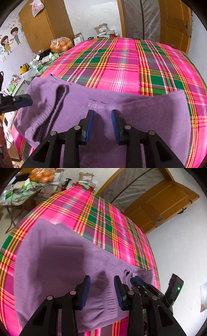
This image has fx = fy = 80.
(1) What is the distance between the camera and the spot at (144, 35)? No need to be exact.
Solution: 133 centimetres
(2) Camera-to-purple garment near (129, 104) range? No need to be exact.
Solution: 12 centimetres
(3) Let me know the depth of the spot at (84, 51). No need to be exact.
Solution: 36 centimetres
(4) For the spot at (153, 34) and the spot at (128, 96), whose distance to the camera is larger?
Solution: the spot at (153, 34)
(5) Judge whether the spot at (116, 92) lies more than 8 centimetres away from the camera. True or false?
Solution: true
